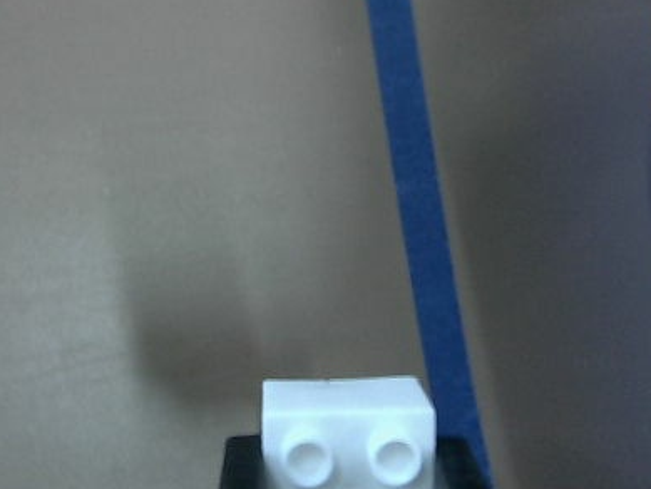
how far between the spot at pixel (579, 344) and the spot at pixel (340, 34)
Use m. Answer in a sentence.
The spot at pixel (579, 344) and the spot at pixel (340, 34) are 0.098 meters apart.
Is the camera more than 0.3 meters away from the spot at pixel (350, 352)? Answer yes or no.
no
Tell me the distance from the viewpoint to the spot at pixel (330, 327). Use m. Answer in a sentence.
From the look of it, the spot at pixel (330, 327) is 0.199 meters from the camera.
